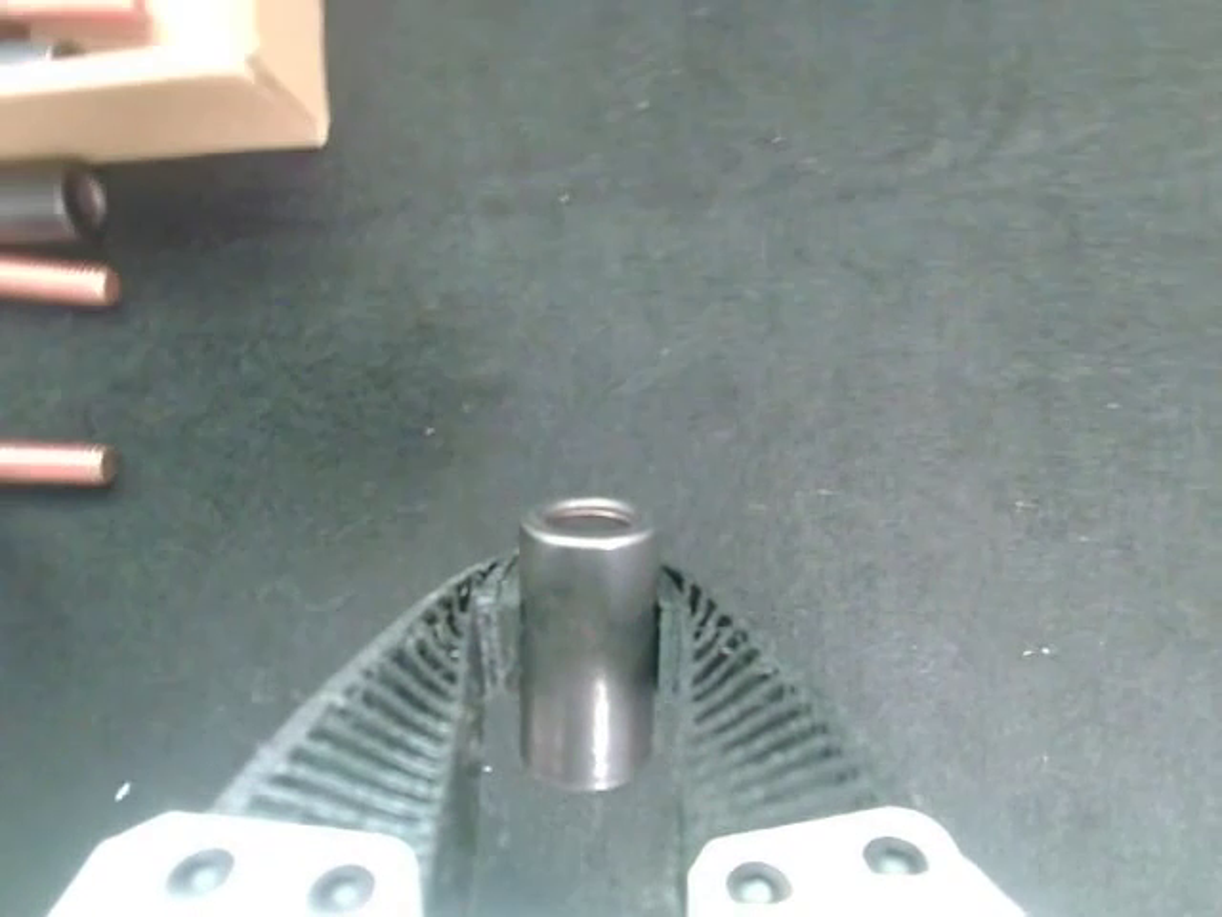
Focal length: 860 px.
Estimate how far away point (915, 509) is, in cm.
20.1
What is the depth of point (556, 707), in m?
0.120
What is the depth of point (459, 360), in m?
0.204
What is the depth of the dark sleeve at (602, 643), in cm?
11.9
